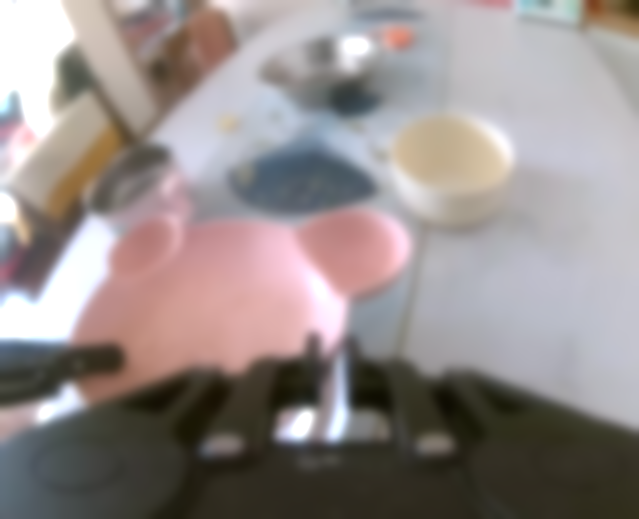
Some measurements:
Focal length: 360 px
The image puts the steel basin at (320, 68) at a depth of 52 cm.
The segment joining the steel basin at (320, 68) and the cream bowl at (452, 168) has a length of 31 cm.
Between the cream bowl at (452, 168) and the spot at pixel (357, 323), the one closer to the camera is the spot at pixel (357, 323).
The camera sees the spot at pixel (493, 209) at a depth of 29 cm.
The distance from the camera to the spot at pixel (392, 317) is 28 cm.
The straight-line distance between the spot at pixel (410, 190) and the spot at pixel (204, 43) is 121 cm.
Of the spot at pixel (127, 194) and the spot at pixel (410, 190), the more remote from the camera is the spot at pixel (127, 194).
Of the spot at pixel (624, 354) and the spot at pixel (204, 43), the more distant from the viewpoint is the spot at pixel (204, 43).
